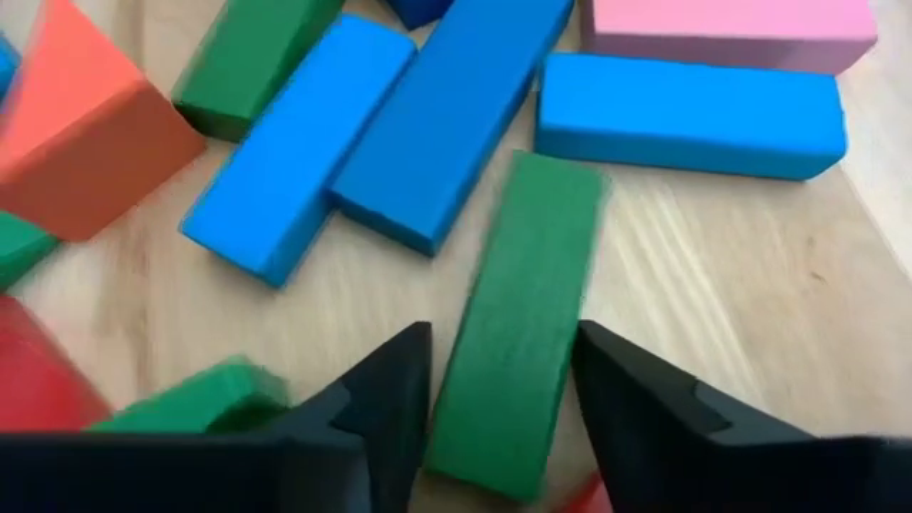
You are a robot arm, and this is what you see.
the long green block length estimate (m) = 0.08
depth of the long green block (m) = 0.10
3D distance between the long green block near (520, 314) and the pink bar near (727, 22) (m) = 0.10
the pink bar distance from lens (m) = 0.13
